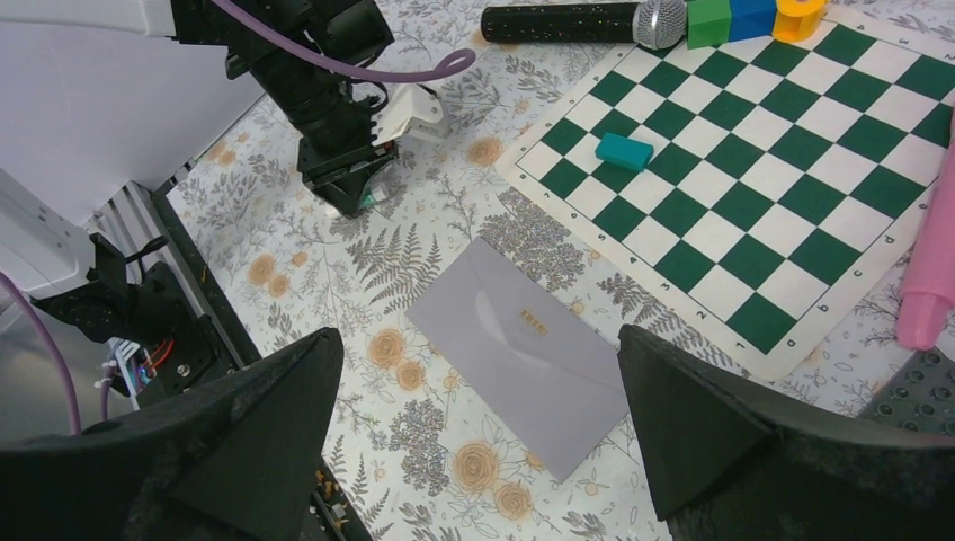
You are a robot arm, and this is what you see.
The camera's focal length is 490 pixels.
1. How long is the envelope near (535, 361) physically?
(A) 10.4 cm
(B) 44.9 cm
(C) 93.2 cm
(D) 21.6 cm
D
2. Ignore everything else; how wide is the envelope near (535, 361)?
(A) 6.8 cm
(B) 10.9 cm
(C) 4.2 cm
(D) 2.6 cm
B
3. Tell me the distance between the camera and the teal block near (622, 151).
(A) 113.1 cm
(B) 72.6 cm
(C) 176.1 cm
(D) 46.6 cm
D
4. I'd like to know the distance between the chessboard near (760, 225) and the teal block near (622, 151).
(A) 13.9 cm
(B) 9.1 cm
A
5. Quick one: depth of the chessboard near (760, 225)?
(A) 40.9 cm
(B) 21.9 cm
A
